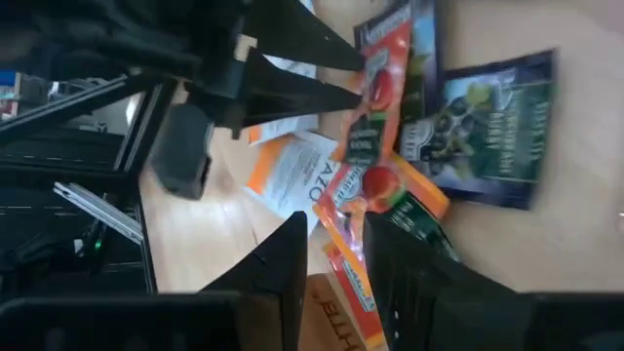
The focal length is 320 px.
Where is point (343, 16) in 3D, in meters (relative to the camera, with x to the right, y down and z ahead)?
(0.024, -0.110, 0.217)

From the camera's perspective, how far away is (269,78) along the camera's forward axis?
0.169 metres

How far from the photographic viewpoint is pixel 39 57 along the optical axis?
14.2 centimetres

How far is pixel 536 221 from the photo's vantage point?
0.420 feet

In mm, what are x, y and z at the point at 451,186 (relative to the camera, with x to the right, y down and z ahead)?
(69, 6, 152)

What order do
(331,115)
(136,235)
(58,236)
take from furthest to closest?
1. (58,236)
2. (136,235)
3. (331,115)

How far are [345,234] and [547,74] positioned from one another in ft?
0.423

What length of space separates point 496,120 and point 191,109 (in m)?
0.138

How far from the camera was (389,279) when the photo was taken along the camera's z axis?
0.279 ft

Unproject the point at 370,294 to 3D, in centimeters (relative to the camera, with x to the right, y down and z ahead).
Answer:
(3.5, 6.8, 17.9)

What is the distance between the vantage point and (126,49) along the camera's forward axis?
6.12 inches

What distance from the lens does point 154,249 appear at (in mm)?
454

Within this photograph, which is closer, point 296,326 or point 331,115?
point 296,326

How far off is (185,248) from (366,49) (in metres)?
0.305

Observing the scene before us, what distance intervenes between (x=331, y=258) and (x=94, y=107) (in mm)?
403

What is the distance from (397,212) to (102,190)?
1.692 ft

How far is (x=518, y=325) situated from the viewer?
0.130 ft

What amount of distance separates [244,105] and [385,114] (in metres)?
0.079

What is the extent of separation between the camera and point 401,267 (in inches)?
3.00

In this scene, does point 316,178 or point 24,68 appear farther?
point 316,178

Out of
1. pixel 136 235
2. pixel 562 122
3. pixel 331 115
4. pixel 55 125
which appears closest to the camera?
pixel 562 122

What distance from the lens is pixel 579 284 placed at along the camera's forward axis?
117mm
